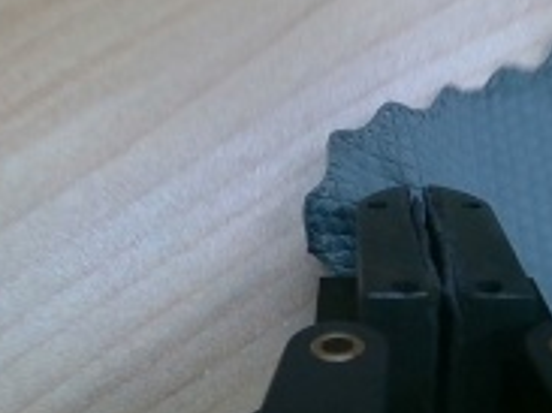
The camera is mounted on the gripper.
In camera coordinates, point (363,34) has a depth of 0.133 m.
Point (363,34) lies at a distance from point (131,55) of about 0.047 m.
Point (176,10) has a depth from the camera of 0.139 m.
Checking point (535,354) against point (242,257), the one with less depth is point (535,354).
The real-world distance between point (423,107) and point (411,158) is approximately 0.015 m.
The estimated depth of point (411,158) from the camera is 0.106 m.
